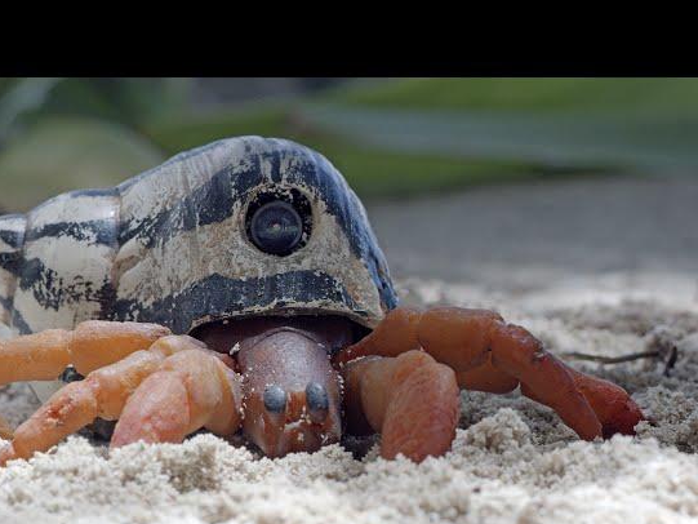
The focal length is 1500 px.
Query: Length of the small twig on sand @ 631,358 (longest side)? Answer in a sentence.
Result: The length of the small twig on sand @ 631,358 is about 29 millimetres.
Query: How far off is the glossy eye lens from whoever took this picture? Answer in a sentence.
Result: The glossy eye lens has a depth from the camera of 348 millimetres.
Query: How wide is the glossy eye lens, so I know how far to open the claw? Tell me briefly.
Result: Edge to edge, the glossy eye lens spans 13 millimetres.
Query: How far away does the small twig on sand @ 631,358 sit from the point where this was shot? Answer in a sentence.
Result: Relative to the camera, the small twig on sand @ 631,358 sits at a depth of 392 millimetres.
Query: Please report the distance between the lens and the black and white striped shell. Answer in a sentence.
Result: The z-distance from the camera to the black and white striped shell is 354 millimetres.
